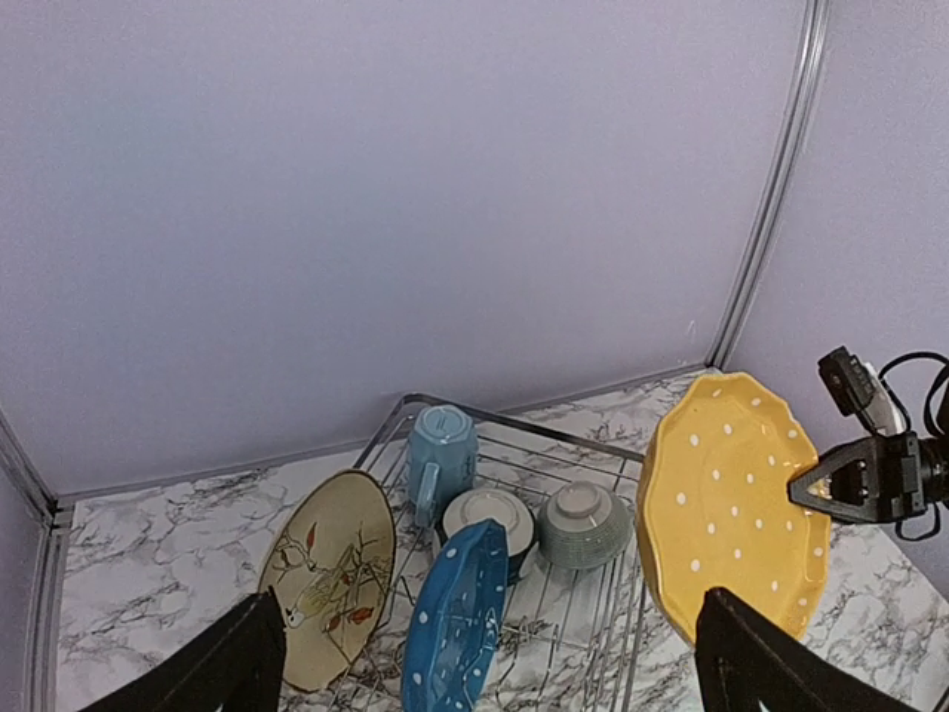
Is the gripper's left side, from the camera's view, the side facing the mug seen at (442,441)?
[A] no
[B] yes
[B] yes
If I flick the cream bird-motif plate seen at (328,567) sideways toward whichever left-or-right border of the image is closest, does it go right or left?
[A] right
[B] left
[B] left
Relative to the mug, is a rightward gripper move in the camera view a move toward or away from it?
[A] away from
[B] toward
[A] away from
